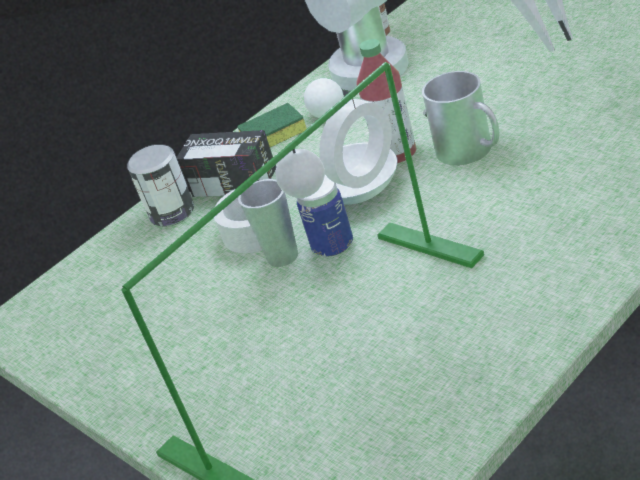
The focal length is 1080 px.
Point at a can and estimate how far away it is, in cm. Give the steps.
Position in the image: (161, 185)
Edges: (146, 148), (175, 223)
Apparent size = √((175 - 146)² + (223 - 148)²) = 80 px
Real size ≈ 12.4 cm
Depth = focal length · real size / apparent size = 1080 · 12.4 / 80 = 167.4 cm
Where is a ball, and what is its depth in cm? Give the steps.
Position in the image: (322, 96)
Edges: (306, 107), (335, 83)
Apparent size = √((335 - 306)² + (107 - 83)²) = 38 px
Real size ≈ 6.3 cm
Depth = focal length · real size / apparent size = 1080 · 6.3 / 38 = 179.1 cm
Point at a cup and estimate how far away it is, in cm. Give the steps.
Position in the image: (270, 221)
Edges: (254, 231), (289, 214)
Apparent size = √((289 - 254)² + (231 - 214)²) = 39 px
Real size ≈ 5.4 cm
Depth = focal length · real size / apparent size = 1080 · 5.4 / 39 = 149.5 cm
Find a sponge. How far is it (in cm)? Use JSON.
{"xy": [277, 124], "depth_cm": 178.7}
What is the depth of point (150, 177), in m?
1.62
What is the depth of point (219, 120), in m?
3.58
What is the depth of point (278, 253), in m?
1.51
